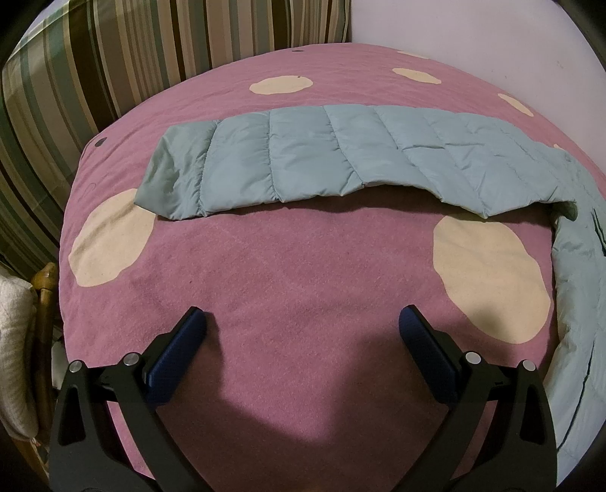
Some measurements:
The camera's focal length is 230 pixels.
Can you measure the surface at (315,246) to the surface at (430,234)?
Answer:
Roughly 6.9 cm in a straight line.
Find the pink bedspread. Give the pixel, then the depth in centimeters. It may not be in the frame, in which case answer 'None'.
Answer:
(303,273), 11.4 cm
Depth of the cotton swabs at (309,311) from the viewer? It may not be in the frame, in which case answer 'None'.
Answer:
None
